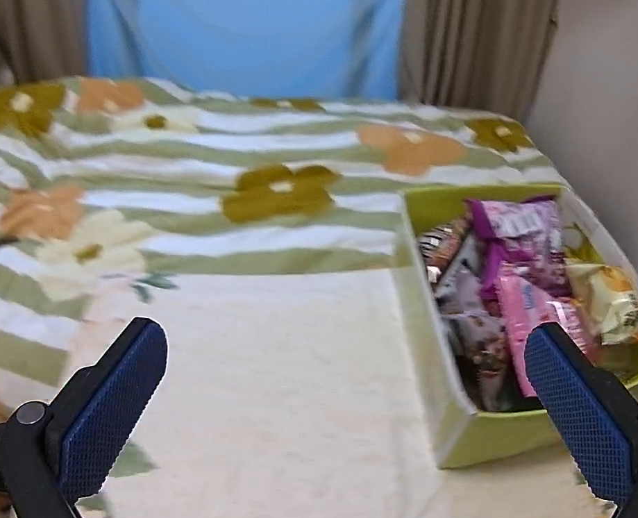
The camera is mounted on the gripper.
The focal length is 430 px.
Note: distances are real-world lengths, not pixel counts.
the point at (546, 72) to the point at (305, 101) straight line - 0.91 m
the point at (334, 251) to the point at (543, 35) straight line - 1.13 m
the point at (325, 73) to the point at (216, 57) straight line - 0.44 m
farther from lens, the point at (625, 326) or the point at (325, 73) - the point at (325, 73)
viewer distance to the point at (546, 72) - 1.30 m
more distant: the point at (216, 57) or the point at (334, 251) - the point at (216, 57)
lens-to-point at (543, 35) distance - 1.23 m
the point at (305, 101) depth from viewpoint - 1.49 m
